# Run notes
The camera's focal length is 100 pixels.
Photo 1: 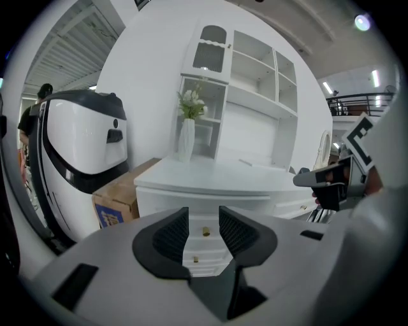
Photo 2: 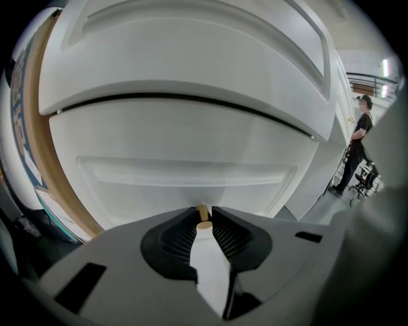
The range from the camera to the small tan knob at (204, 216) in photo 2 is 101 millimeters.
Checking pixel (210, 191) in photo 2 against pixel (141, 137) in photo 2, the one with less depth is pixel (141, 137) in photo 2.
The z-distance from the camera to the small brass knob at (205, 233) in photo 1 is 224 millimeters.
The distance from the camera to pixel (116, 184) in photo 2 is 83 millimeters.
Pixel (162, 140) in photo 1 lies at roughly 768 millimeters from the camera.
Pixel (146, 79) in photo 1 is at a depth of 618 millimeters.
